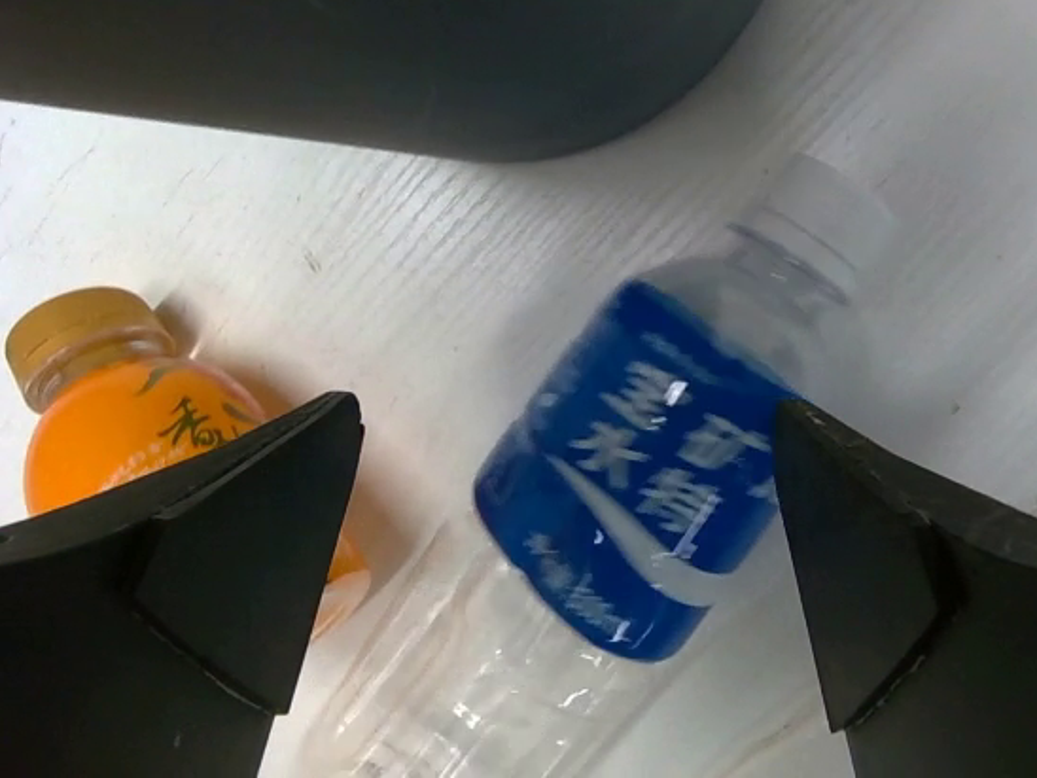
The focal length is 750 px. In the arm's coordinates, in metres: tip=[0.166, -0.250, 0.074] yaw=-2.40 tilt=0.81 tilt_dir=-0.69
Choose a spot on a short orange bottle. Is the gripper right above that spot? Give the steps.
Short orange bottle: pixel (129, 407)
Going straight down, the gripper lands at: (567, 407)
Gap right in the picture ≈ -0.115 m
Gap up in the picture ≈ -0.006 m
Picture right, in the arm's axes = (cos(yaw), sin(yaw)) = (cos(-2.40), sin(-2.40)) = (-0.737, -0.675)
Picture up, in the arm's axes = (-sin(yaw), cos(yaw)) = (0.675, -0.737)
Move = gap right * picture right + gap up * picture up = -0.115 * (-0.737, -0.675) + (-0.006) * (0.675, -0.737) = (0.081, 0.082) m
Target = tip + move = (0.166, -0.250) + (0.081, 0.082) = (0.247, -0.168) m
Distance to move = sqrt(0.081^2 + 0.082^2) = 0.115 m
Lined up (within 0.02 m)? 0.115 >= 0.02, so no
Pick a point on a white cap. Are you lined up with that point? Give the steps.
White cap: pixel (818, 214)
Going straight down, the gripper lands at: (567, 407)
Gap right in the picture ≈ 0.059 m
Gap up in the picture ≈ 0.044 m
Picture right, in the arm's axes = (cos(yaw), sin(yaw)) = (cos(-2.40), sin(-2.40)) = (-0.737, -0.675)
Picture up, in the arm's axes = (-sin(yaw), cos(yaw)) = (0.675, -0.737)
Move = gap right * picture right + gap up * picture up = 0.059 * (-0.737, -0.675) + 0.044 * (0.675, -0.737) = (-0.014, -0.072) m
Target = tip + move = (0.166, -0.250) + (-0.014, -0.072) = (0.152, -0.322) m
Distance to move = sqrt((-0.014)^2 + (-0.072)^2) = 0.073 m
Lined up (within 0.02 m)? 0.073 >= 0.02, so no
